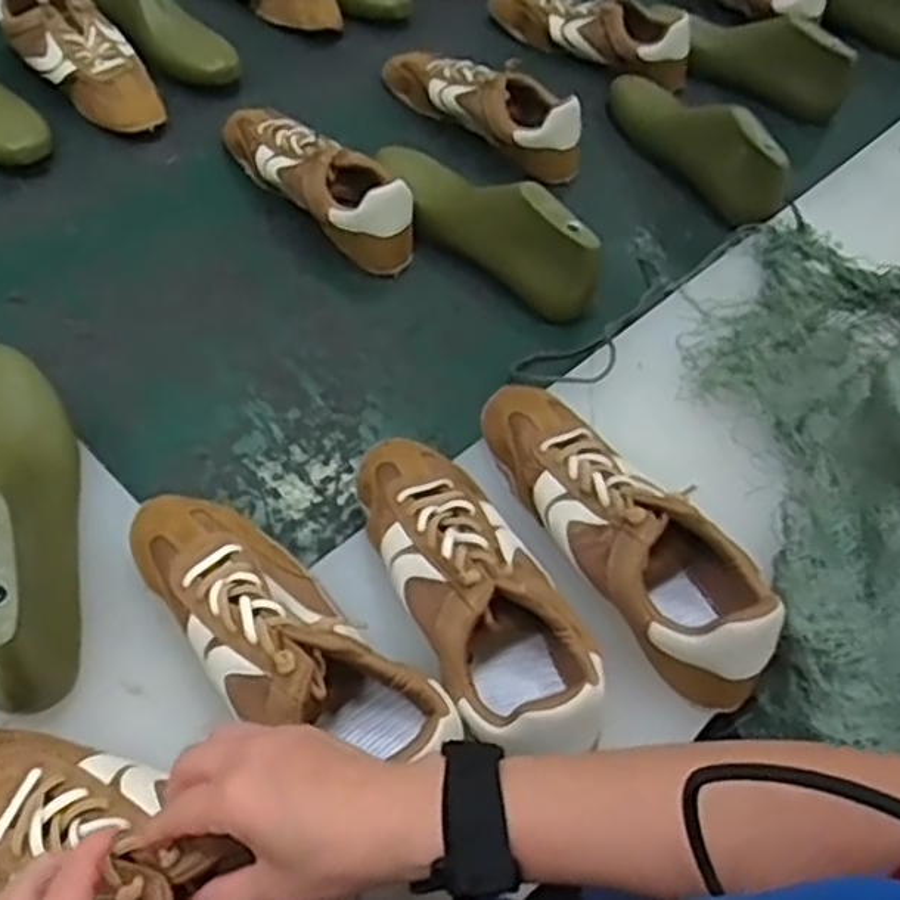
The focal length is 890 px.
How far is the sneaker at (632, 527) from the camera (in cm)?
60.2
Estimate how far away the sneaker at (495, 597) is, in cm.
55.9
